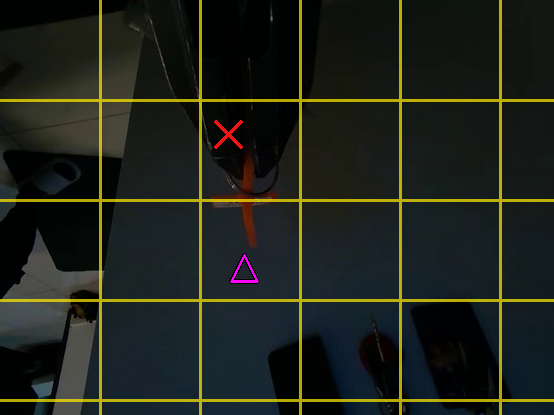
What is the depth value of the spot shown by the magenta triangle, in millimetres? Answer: 452
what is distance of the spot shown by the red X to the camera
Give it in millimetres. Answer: 81
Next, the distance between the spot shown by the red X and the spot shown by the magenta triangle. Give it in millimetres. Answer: 385
